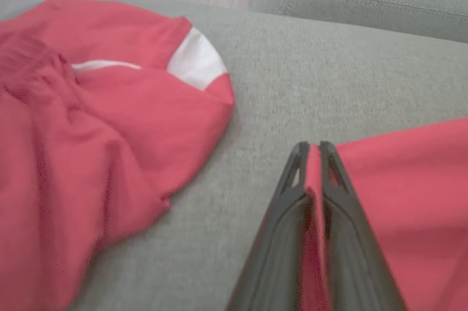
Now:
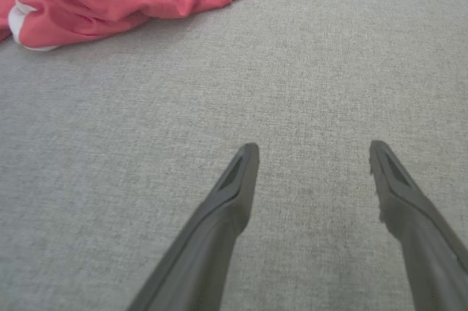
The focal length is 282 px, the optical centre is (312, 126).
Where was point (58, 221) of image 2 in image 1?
out of view
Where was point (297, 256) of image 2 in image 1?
out of view
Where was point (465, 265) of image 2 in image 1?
on the gripper
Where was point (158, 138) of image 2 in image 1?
out of view
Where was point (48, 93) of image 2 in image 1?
out of view
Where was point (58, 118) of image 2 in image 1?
out of view
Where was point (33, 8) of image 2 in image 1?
out of view
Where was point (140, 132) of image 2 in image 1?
out of view
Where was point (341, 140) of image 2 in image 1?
out of view
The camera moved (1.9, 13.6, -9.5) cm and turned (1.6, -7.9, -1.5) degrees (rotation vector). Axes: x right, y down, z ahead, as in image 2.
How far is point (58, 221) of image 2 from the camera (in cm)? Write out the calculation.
In image 1: out of view, so can't triangulate
Estimated depth ≈ 11.4 cm
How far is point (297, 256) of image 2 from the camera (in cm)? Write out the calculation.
In image 1: out of view, so can't triangulate
Estimated depth ≈ 11.6 cm
